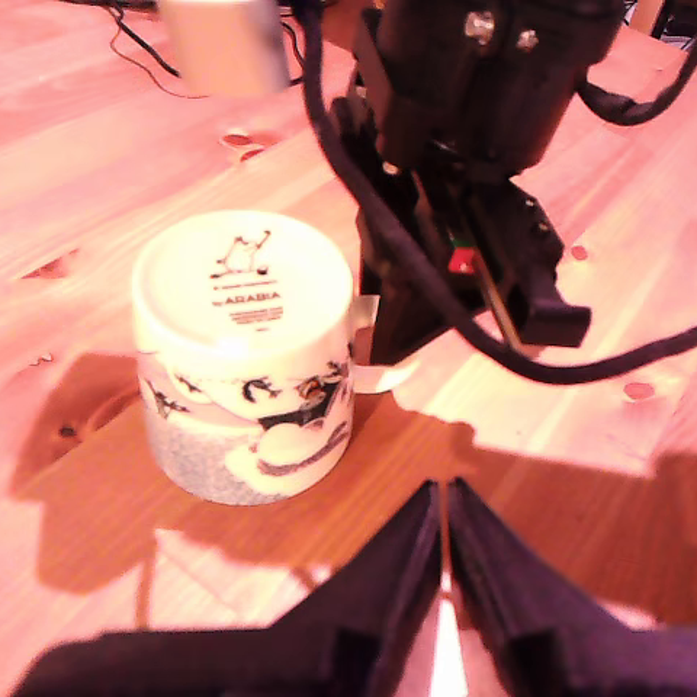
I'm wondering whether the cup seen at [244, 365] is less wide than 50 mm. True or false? False.
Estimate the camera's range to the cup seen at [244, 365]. 19.8 cm or so.
